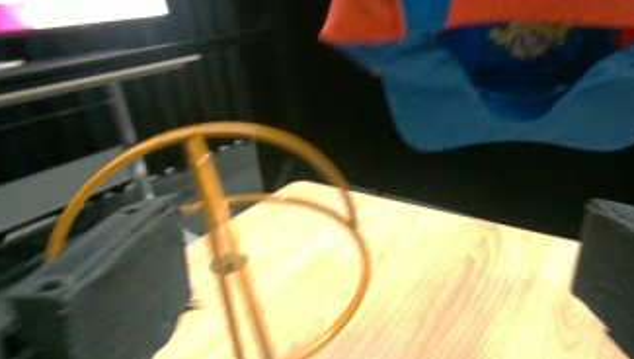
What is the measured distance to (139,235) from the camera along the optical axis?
7.8 centimetres

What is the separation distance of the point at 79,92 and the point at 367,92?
1273 mm

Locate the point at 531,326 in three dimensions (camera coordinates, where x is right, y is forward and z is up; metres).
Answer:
(0.211, 0.397, -0.145)

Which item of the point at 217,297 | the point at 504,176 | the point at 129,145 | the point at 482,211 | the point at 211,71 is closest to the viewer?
the point at 217,297

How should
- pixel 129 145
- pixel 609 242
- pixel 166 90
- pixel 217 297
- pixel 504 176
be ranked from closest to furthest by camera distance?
pixel 609 242
pixel 217 297
pixel 504 176
pixel 129 145
pixel 166 90

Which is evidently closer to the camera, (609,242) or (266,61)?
(609,242)

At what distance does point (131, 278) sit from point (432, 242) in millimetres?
514

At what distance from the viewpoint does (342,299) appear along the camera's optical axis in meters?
0.465

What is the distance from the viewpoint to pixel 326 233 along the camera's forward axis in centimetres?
59.6

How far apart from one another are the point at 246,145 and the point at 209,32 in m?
0.718

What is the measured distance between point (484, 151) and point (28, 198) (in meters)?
1.621

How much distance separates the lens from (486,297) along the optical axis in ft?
1.450

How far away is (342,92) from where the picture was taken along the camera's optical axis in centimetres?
177.1

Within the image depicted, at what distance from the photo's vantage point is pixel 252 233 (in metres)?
0.616

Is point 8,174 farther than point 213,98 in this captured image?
No

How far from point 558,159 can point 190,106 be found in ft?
6.404

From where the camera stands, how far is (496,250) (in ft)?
1.693

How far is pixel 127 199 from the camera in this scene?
7.128 ft

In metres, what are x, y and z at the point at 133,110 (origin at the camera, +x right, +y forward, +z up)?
(-0.940, 2.254, 0.354)

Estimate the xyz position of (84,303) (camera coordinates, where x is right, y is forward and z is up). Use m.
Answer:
(-0.034, 0.062, -0.018)

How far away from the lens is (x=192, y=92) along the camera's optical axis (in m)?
2.505

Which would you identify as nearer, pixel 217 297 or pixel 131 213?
pixel 131 213

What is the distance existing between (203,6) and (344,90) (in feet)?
3.892
